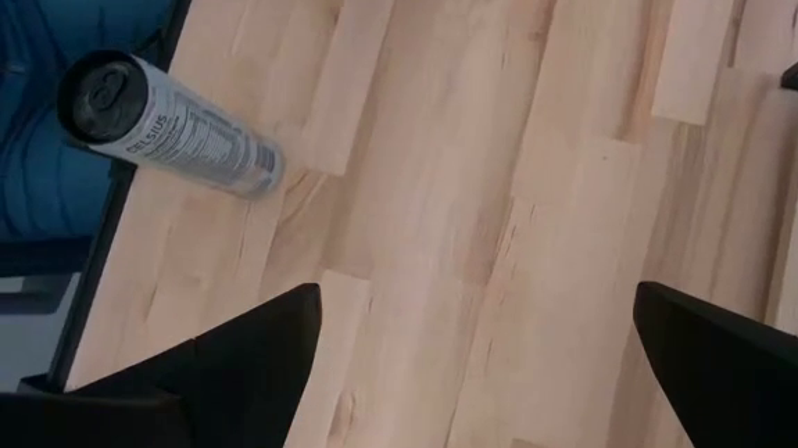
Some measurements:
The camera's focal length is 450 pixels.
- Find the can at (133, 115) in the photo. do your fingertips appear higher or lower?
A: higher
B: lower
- B
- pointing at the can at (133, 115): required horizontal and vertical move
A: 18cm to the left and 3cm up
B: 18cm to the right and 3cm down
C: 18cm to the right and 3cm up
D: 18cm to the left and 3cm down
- A
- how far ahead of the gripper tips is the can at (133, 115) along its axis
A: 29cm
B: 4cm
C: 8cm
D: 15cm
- D
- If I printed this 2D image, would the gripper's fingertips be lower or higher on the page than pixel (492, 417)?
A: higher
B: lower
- A
